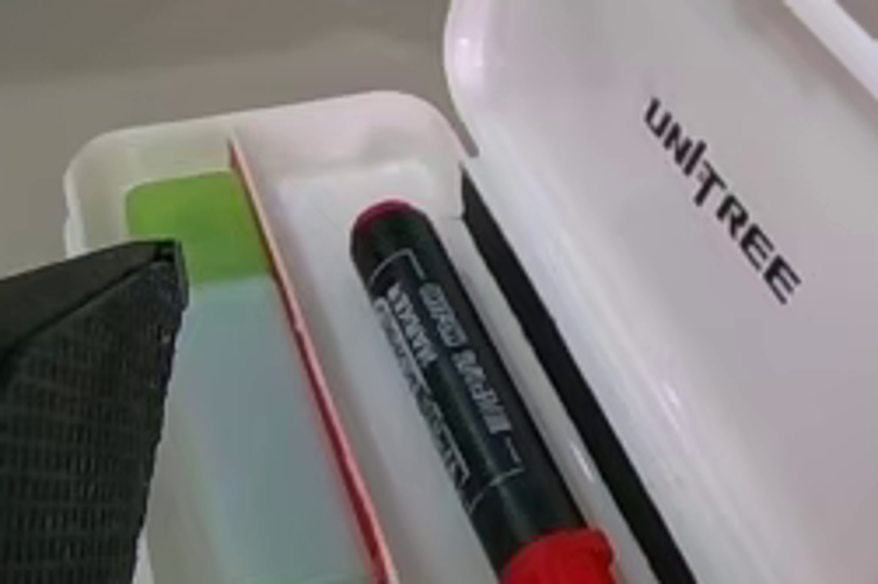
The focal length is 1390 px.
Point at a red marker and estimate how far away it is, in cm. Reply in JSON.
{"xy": [547, 554], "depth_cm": 23.3}
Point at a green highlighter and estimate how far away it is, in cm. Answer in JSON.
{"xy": [253, 526], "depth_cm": 23.6}
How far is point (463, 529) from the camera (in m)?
0.253
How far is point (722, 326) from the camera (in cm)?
24.7
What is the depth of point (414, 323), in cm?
27.7
